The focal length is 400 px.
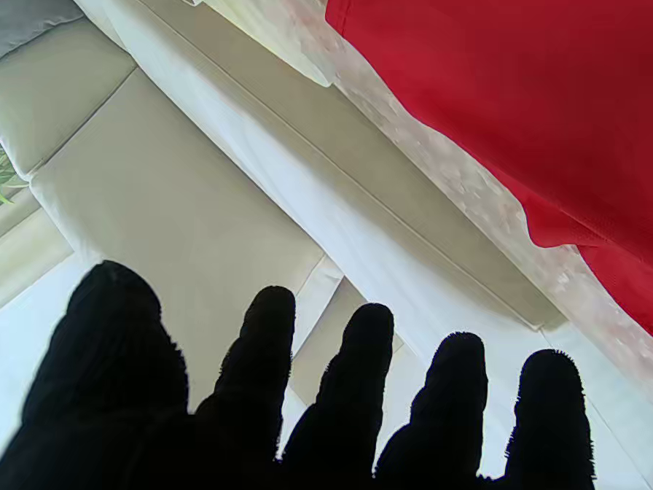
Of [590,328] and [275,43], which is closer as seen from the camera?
[590,328]

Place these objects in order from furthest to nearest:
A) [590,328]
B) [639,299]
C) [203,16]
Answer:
[203,16]
[590,328]
[639,299]

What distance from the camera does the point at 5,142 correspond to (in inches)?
19.07

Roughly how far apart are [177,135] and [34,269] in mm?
239

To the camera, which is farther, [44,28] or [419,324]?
[44,28]

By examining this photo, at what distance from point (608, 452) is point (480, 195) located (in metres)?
0.252

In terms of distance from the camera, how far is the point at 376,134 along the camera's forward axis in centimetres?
46.2

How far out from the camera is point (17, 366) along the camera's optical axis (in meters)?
0.432

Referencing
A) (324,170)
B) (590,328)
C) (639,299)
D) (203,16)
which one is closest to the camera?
(639,299)

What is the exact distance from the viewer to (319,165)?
446mm

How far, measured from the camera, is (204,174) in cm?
48.2

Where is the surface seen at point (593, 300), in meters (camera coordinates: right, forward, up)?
(0.201, 0.318, -0.042)

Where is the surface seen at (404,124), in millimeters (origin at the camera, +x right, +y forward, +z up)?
(74, 393, 116)

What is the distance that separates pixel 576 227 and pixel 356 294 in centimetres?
21.8

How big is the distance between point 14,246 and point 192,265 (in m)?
0.237

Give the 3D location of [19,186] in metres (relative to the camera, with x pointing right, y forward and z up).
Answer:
(-0.399, 0.483, 0.077)

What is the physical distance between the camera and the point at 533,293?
0.392m

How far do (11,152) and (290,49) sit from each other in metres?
0.381

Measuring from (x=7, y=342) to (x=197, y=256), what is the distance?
0.253 meters

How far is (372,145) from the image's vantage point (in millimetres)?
459

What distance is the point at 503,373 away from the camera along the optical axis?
1.271ft

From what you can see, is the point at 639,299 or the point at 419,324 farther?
the point at 419,324

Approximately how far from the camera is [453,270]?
0.406 m
